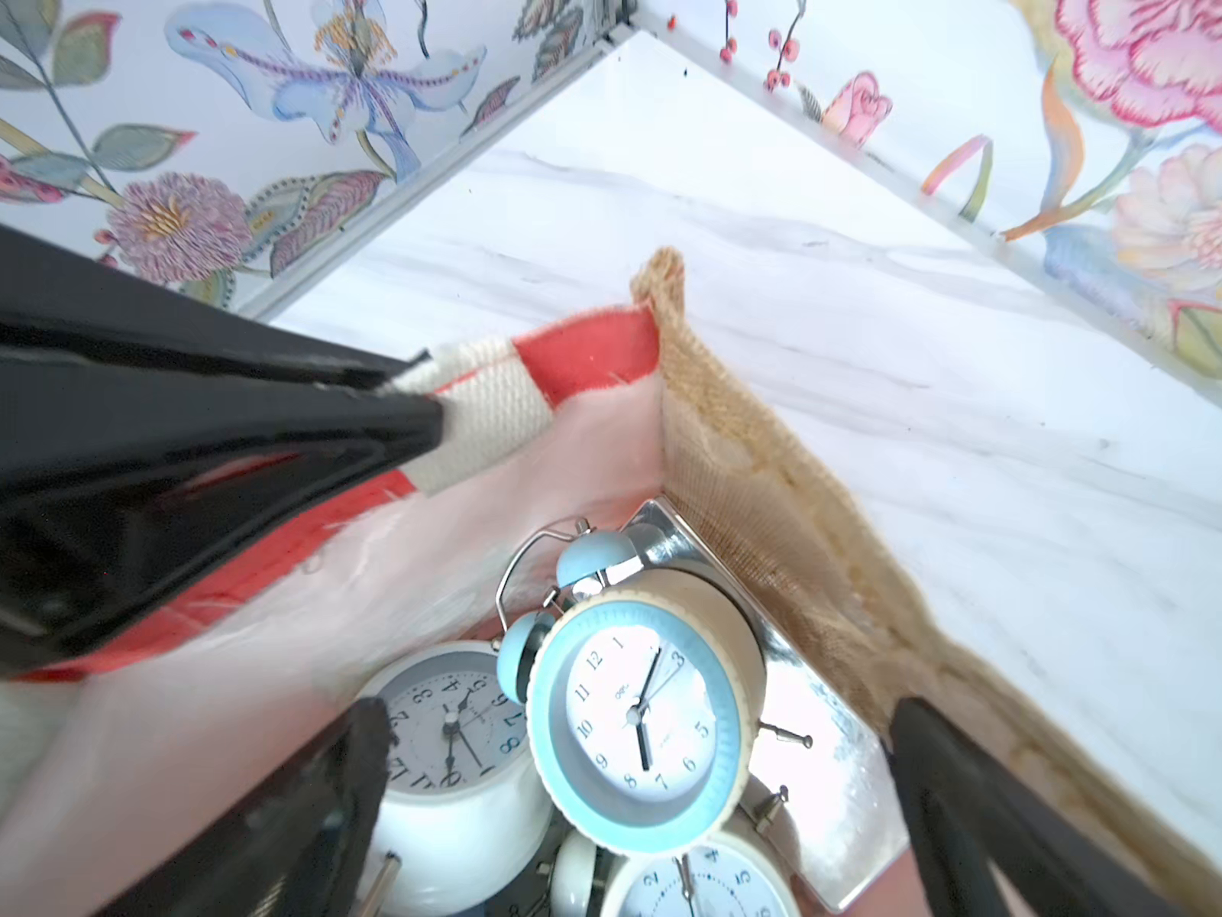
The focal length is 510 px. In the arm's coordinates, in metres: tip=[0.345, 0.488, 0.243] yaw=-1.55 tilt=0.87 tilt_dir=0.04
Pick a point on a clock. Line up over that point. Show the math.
Clock: at (640, 724)
Going straight down, the gripper lands at: (643, 705)
Offset right in the picture ≈ -0.001 m
Offset up in the picture ≈ -0.006 m
Picture right, in the arm's axes = (cos(yaw), sin(yaw)) = (cos(-1.55), sin(-1.55)) = (0.021, -1.000)
Picture up, in the arm's axes = (-sin(yaw), cos(yaw)) = (1.000, 0.021)
Move = offset right × picture right + offset up × picture up = -0.001 × (0.021, -1.000) + (-0.006) × (1.000, 0.021) = (-0.006, 0.001) m
Target = tip + move = (0.345, 0.488) + (-0.006, 0.001) = (0.339, 0.489) m
Distance to move = √((-0.006)² + 0.001²) = 0.006 m
Already lined up (within 0.02 m)? 0.006 < 0.02, so yes
